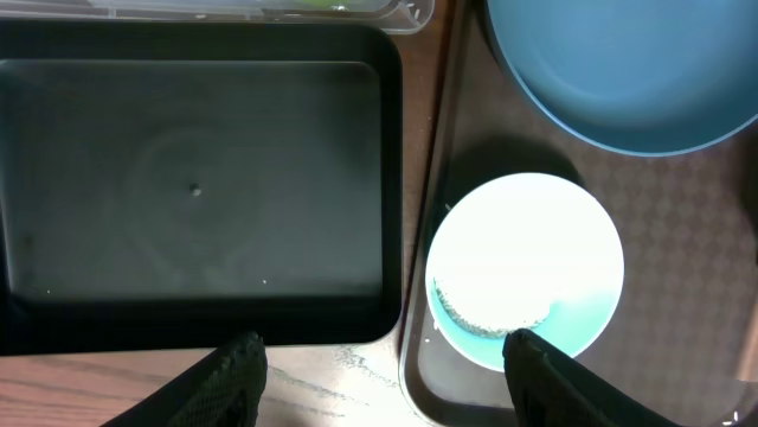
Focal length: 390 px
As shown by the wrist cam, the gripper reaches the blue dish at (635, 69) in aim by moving up.
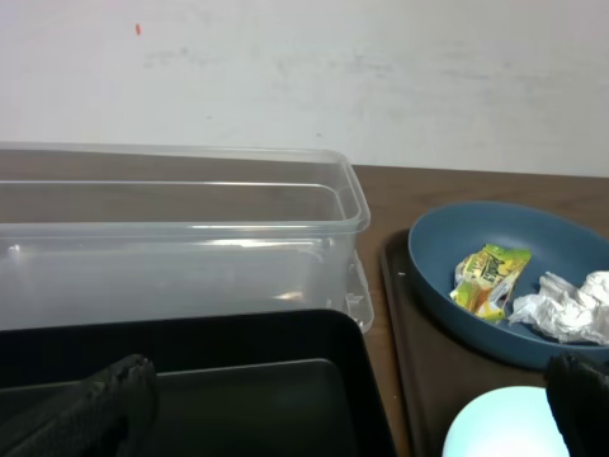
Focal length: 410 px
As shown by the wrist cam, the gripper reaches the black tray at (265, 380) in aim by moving down.
